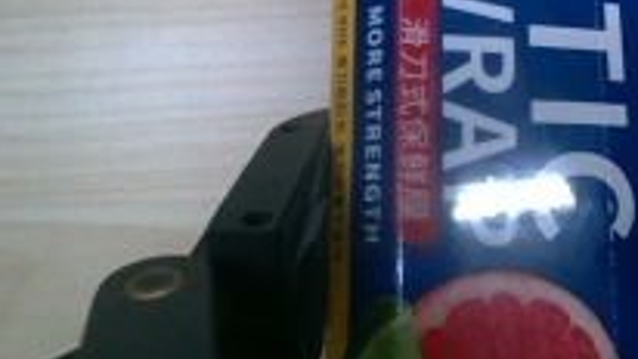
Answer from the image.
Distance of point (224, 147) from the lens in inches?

8.3

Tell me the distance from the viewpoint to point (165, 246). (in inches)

8.4

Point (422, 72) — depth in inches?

3.3

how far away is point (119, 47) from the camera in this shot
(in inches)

8.3

